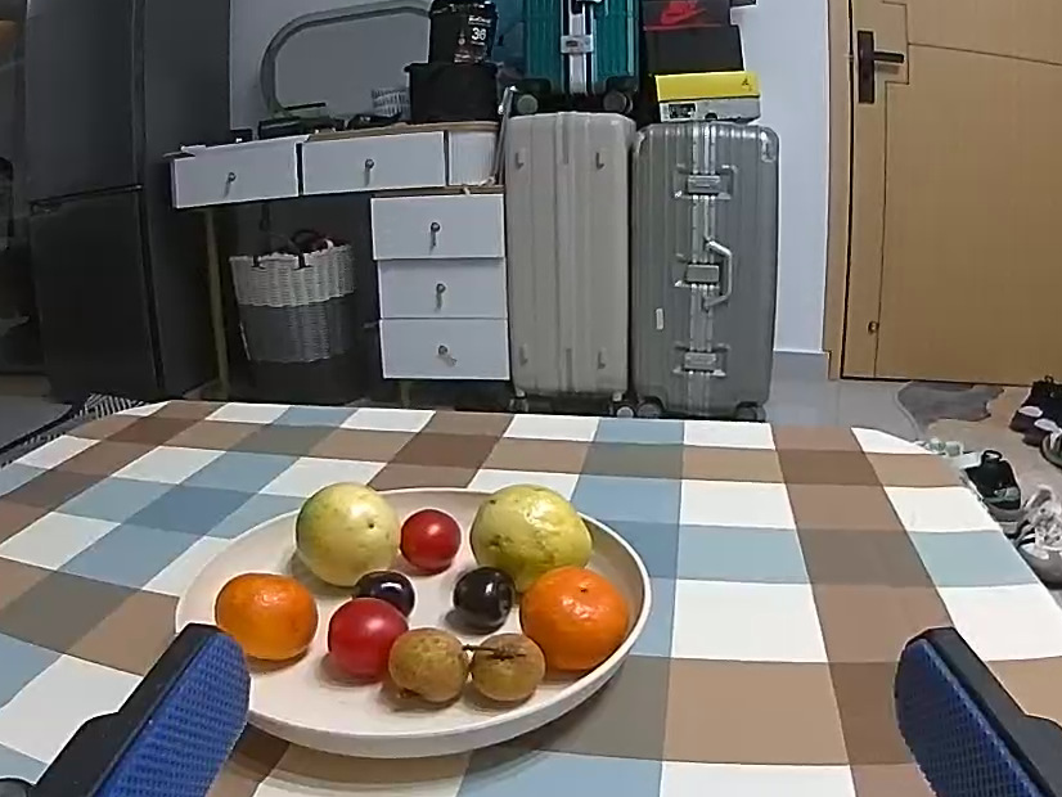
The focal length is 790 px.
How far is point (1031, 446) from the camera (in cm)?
165.4
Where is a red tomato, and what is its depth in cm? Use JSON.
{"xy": [367, 625], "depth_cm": 25.5}
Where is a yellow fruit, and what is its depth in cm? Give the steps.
Location: (531, 532)
Edge pixels: (475, 557), (576, 512)
Size in pixels = √((576 − 475)² + (557 − 512)²) = 111 px
Physical size ≈ 4.3 cm
Distance from the camera = focal length × physical size / size in pixels = 790 × 4.3 / 111 = 30.6 cm
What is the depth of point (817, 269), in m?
2.159
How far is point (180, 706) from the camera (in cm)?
8.2
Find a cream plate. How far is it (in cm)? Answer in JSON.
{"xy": [302, 701], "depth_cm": 24.3}
